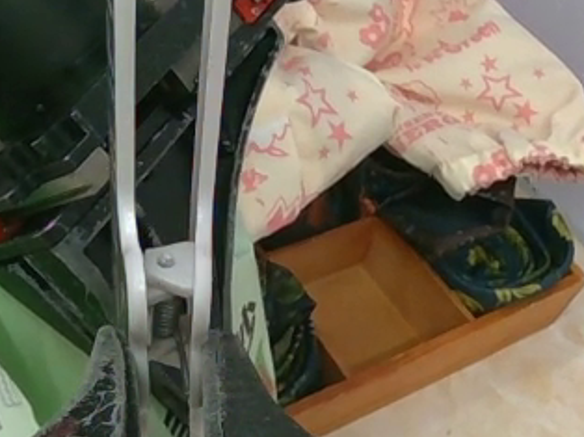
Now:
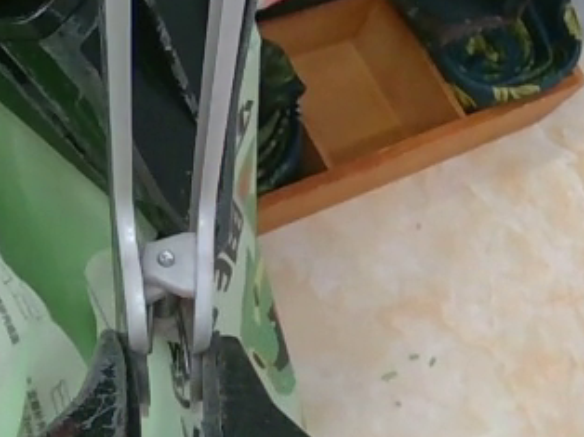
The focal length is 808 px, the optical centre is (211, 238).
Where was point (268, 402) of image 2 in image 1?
on the gripper
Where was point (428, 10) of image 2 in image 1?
[423, 227]
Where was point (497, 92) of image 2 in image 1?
[500, 293]
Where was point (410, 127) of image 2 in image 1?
[426, 337]
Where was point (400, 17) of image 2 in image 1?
[399, 236]
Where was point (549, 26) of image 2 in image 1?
[541, 232]
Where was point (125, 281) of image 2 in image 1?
moved
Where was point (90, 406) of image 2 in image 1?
on the gripper
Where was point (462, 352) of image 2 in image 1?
out of view
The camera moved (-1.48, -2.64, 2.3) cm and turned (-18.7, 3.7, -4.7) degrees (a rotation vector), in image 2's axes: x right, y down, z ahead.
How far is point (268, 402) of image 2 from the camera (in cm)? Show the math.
Same point in image 1: it moves with the camera, so can't triangulate
Estimated depth ≈ 10.8 cm
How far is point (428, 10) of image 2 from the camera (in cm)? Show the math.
Same point in image 1: (423, 227)
Lens distortion: small
Corrected for the turn = (423, 227) rotated by (18.7, -3.7, 4.7) degrees = (389, -29)
Disparity in x = 389 - 428 = -39 px
Pixels from centre = 389 - 211 = 178 px
Depth = (focal length * move right - pixels from centre * move ahead) / disparity = (808 * (-1.48) - 178 * 2.3) / (-39) = (-1195.84 - 409.4) / (-39) = -1605.24 / (-39) = 41.2 cm
